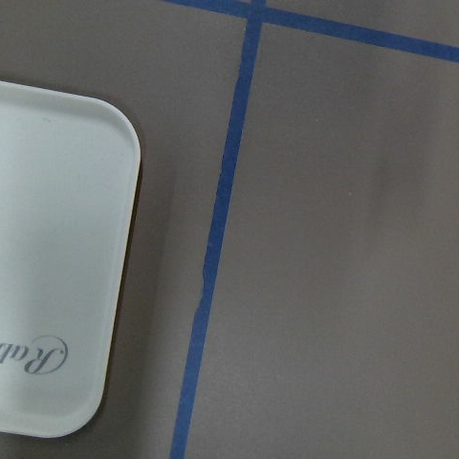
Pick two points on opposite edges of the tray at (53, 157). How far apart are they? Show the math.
True size ≈ 22.8 cm
Opposite edges: (52, 91), (52, 436)
Size in pixels = 436 − 91 = 345 px
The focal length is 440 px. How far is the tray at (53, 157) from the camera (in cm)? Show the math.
Depth = focal length × true size ÷ size in pixels = 440 × 22.8 ÷ 345 = 29.1 cm
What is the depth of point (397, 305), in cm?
31.2
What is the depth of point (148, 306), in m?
0.301
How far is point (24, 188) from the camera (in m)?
0.290
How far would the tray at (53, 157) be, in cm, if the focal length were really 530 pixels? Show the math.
Depth = focal length × true size ÷ size in pixels = 530 × 22.8 ÷ 345 = 35.0 cm
